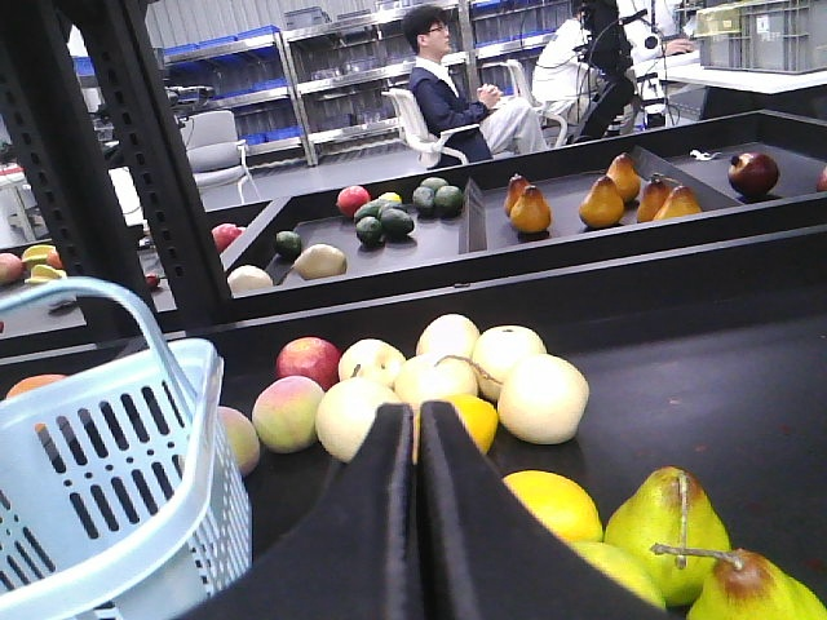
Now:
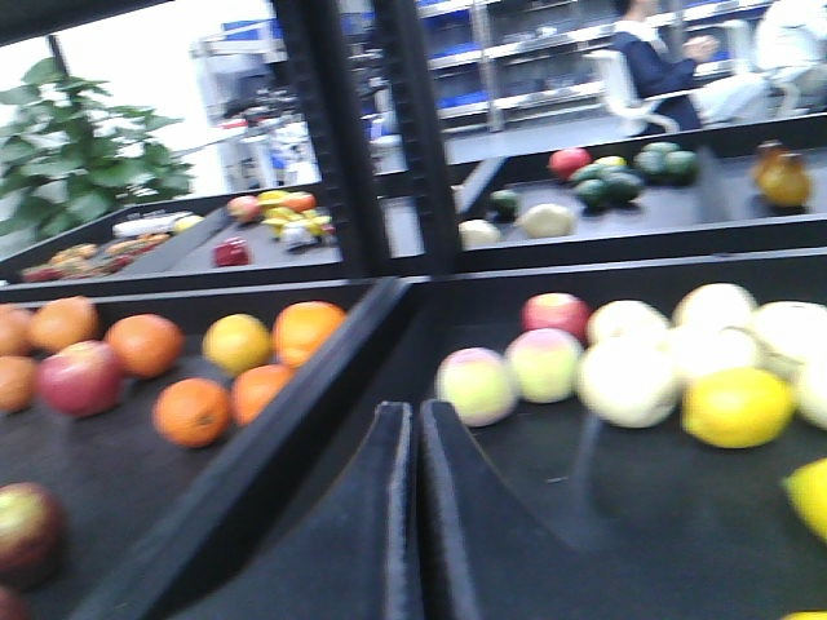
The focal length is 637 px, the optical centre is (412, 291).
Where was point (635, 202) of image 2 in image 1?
[411, 235]
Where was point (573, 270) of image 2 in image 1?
[327, 312]
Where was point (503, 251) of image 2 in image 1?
[266, 297]
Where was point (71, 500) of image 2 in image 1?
out of view
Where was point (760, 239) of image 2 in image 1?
[495, 267]
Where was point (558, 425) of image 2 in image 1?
[301, 473]
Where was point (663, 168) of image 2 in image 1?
[434, 202]
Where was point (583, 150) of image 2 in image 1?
[363, 188]
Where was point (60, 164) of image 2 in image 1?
out of view
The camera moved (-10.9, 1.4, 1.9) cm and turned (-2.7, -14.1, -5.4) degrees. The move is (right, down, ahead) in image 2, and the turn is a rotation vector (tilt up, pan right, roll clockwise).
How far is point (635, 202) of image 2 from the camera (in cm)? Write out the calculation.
Match in image 1: (411, 235)
Lens distortion: small
Corrected for the turn = (411, 235) rotated by (2.7, 14.1, 5.4) degrees = (578, 210)
Disparity in x = 578 - 635 = -57 px
Pixels from centre = 578 - 412 = 166 px
Depth = (focal length * move right - pixels from centre * move ahead) / disparity = (637 * (-10.9) - 166 * 1.9) / (-57) = (-6943.3 - 315.4) / (-57) = -7258.7 / (-57) = 127.3 cm
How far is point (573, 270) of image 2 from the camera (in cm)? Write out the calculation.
Match in image 1: (327, 312)
Lens distortion: small
Corrected for the turn = (327, 312) rotated by (2.7, 14.1, 5.4) degrees = (484, 281)
Disparity in x = 484 - 573 = -89 px
Pixels from centre = 484 - 412 = 72 px
Depth = (focal length * move right - pixels from centre * move ahead) / disparity = (637 * (-10.9) - 72 * 1.9) / (-89) = (-6943.3 - 136.8) / (-89) = -7080.1 / (-89) = 79.6 cm
